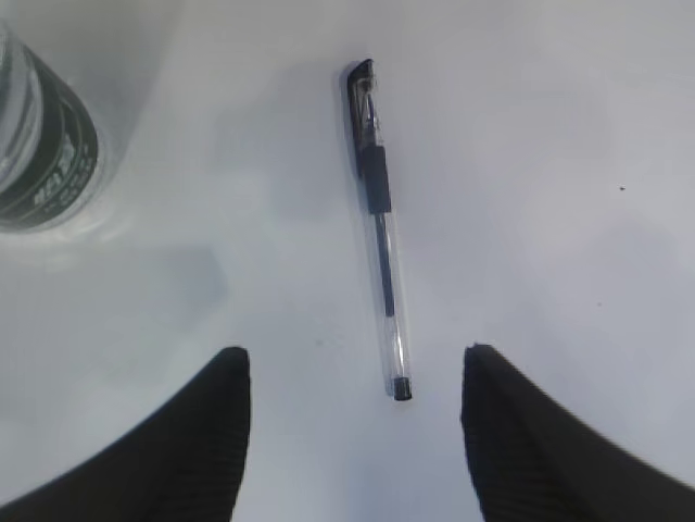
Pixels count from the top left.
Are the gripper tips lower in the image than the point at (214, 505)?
No
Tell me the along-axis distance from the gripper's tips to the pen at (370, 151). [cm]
Roughly 13.3 centimeters
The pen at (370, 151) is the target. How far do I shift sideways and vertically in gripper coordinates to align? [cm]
Right by 0.7 centimeters / up by 2.6 centimeters
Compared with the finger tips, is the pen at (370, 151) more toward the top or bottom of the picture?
Top
